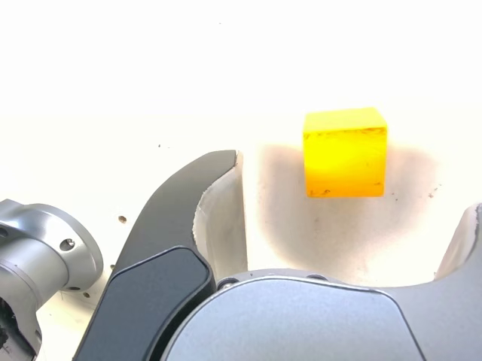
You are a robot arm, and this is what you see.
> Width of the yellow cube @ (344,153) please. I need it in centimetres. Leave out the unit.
4.0
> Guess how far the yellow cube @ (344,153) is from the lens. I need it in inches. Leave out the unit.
5.9
